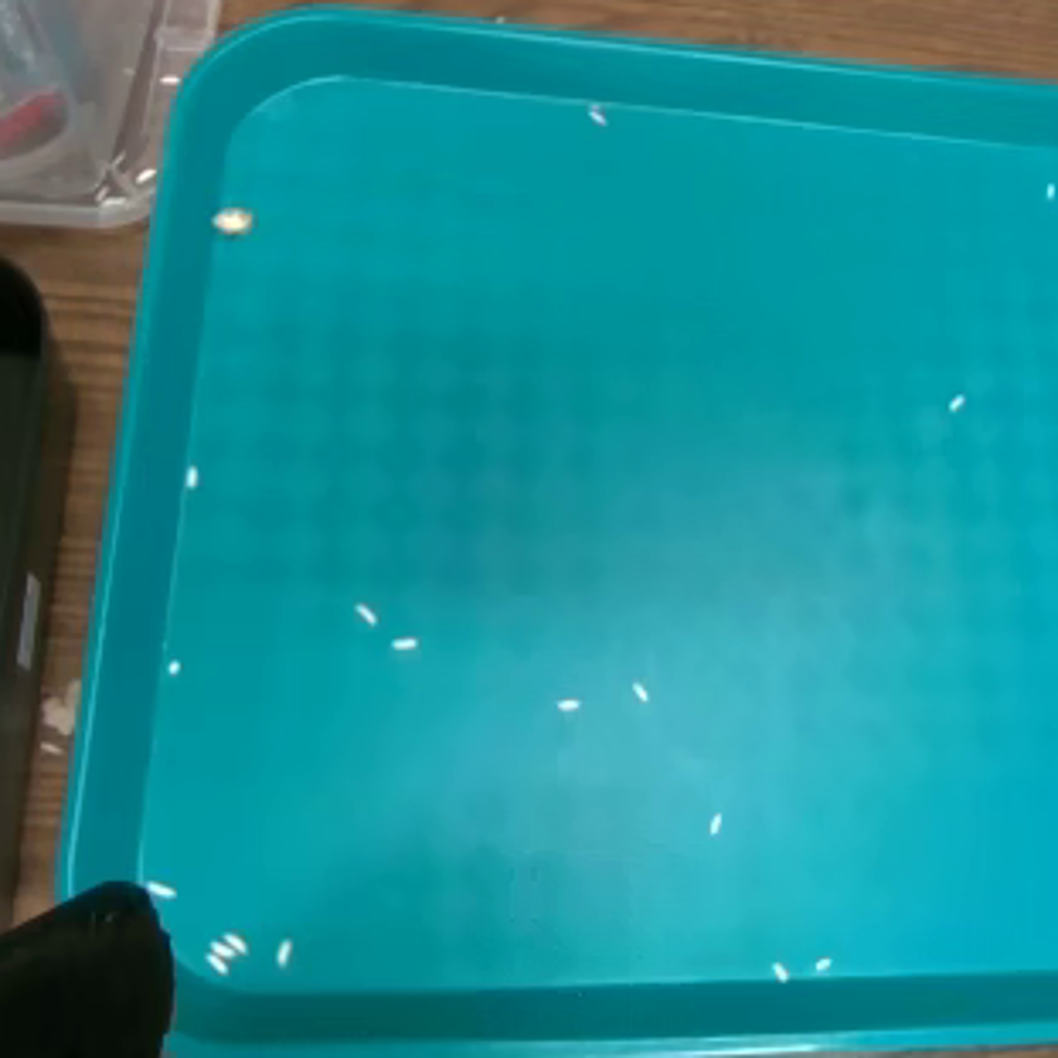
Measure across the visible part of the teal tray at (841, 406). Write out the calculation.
True span ≈ 30.1 cm
Opposite edges: (785, 60), (812, 1046)
Span in the image = √((812 - 785)² + (1046 - 60)²) = 986 px
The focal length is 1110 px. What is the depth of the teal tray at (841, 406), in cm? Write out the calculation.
Depth = focal length · true span / span in the image = 1110 · 30.1 / 986 = 33.9 cm
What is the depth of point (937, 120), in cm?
37.9
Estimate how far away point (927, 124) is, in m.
0.38
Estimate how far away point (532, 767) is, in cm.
29.8
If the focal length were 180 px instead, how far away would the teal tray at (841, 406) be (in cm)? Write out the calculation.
Depth = focal length · true span / span in the image = 180 · 30.1 / 986 = 5.5 cm
